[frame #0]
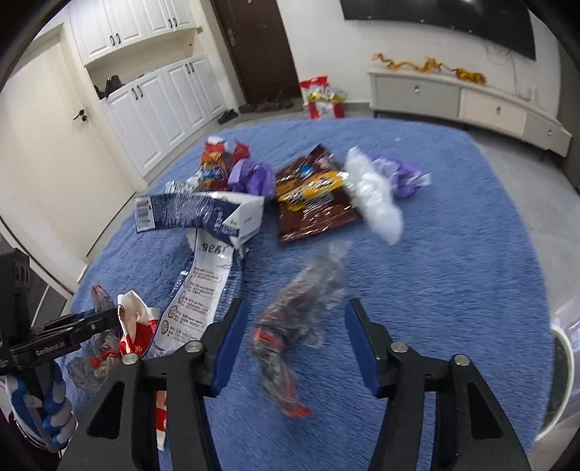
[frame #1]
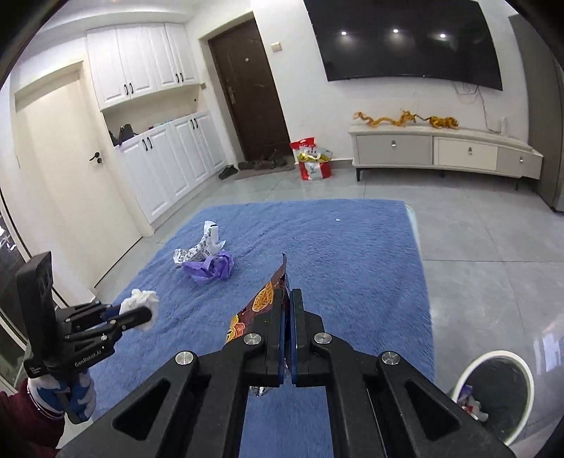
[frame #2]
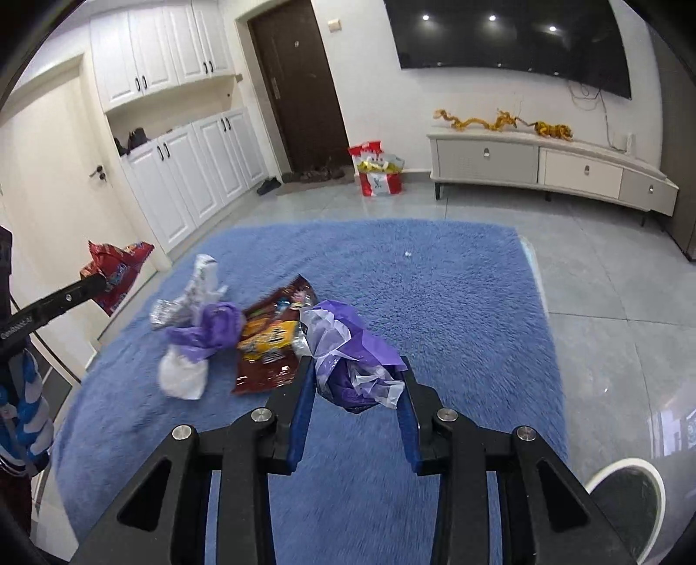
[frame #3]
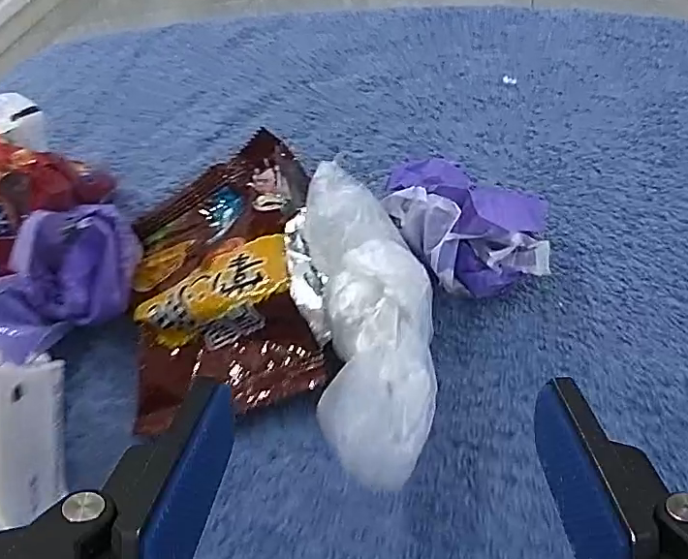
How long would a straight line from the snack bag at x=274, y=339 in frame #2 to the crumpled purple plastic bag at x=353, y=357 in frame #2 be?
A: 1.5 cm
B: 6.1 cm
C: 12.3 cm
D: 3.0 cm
C
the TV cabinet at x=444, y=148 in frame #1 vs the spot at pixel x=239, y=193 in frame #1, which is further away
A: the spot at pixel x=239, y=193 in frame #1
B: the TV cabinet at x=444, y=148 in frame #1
A
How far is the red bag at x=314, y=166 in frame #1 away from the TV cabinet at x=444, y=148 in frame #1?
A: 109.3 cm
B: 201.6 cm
A
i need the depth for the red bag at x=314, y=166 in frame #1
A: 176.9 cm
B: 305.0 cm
A
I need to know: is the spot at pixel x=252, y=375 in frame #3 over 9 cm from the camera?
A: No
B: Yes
B
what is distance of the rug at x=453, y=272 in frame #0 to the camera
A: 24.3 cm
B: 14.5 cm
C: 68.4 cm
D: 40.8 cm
B
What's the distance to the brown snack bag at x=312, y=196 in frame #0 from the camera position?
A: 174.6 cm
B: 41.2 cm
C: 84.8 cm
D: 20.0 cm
D
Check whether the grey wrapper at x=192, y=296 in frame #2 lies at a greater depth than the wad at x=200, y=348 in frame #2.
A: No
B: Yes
B
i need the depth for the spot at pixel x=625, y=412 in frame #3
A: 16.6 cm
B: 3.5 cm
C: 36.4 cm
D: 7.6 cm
A
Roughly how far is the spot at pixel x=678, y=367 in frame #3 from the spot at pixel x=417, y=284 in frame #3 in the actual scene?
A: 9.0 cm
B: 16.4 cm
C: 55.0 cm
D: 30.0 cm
A
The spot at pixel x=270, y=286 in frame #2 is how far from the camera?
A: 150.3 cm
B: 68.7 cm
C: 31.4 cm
C
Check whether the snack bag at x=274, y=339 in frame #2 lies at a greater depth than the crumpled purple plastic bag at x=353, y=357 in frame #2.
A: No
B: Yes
B
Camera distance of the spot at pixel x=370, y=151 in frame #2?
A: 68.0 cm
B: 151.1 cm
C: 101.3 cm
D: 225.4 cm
B
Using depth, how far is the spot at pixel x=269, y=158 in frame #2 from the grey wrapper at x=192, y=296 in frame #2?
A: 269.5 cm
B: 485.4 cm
A
